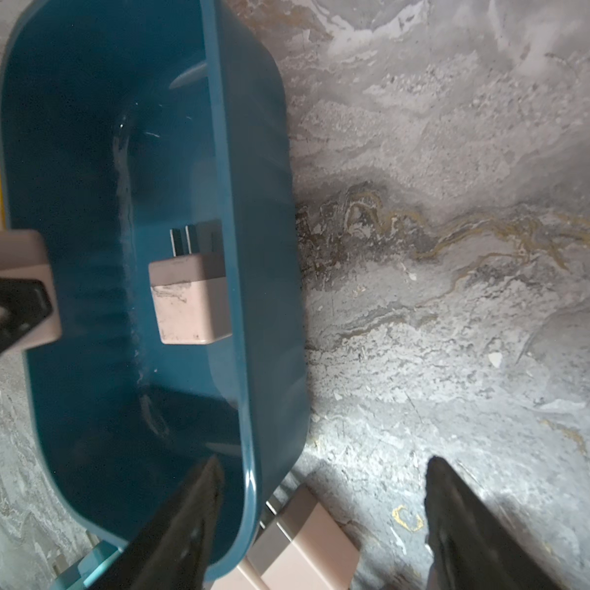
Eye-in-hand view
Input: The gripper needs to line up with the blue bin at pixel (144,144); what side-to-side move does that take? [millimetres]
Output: left 120 millimetres
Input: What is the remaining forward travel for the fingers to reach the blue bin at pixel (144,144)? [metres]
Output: 0.167 metres
